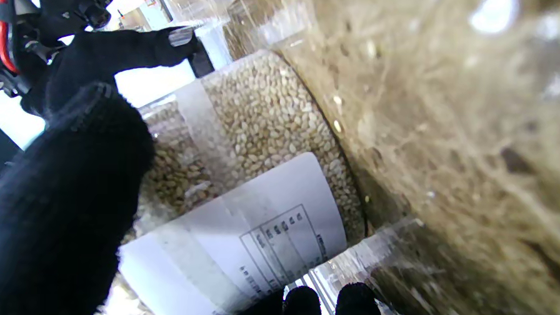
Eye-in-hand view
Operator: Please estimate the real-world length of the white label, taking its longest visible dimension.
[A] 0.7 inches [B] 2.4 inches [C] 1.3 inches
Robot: B
